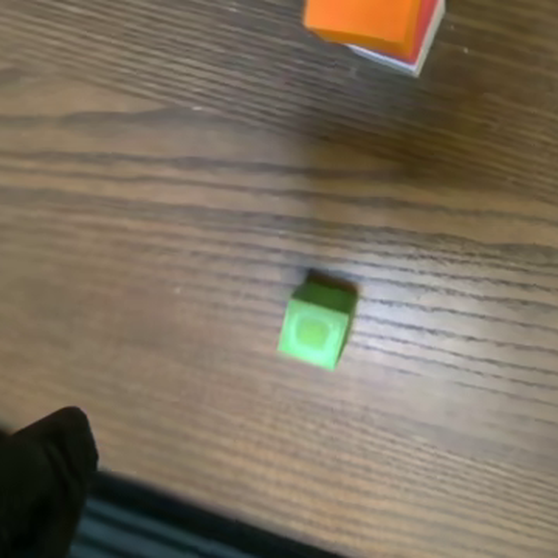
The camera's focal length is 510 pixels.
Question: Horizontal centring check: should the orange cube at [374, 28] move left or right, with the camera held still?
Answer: left

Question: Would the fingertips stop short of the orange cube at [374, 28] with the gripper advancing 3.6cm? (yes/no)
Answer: yes

